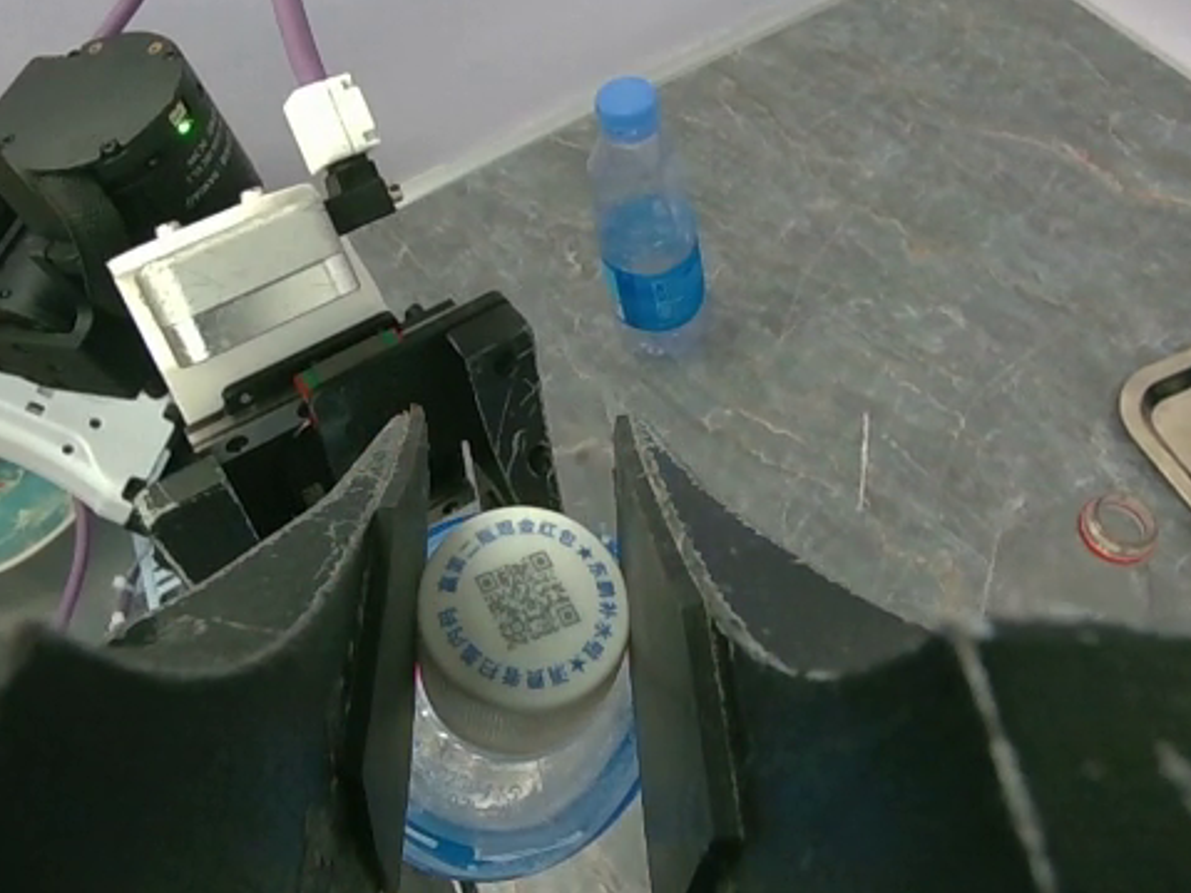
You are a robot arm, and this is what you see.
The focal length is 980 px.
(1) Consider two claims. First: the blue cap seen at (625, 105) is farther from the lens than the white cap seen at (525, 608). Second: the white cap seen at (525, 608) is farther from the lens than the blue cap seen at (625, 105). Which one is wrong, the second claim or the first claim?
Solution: the second claim
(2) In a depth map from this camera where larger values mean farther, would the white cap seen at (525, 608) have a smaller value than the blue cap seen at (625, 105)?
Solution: yes
